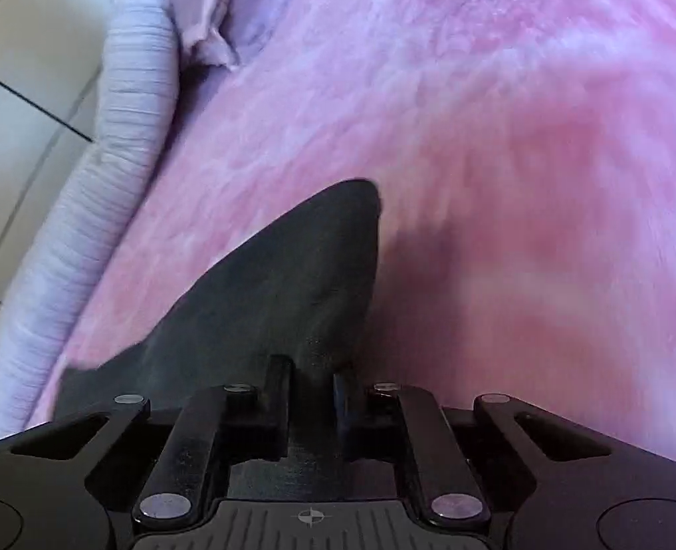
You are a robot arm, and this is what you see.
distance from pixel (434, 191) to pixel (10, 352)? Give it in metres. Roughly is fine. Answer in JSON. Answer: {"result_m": 0.79}
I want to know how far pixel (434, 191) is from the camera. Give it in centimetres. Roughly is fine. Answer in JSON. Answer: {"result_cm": 22}
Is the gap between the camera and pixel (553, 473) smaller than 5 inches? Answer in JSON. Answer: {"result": true}
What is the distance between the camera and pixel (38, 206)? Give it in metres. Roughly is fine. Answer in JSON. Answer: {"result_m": 1.80}
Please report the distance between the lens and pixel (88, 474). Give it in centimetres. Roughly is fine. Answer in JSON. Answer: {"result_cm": 6}
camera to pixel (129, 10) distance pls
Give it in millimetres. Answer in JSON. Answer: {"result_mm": 632}
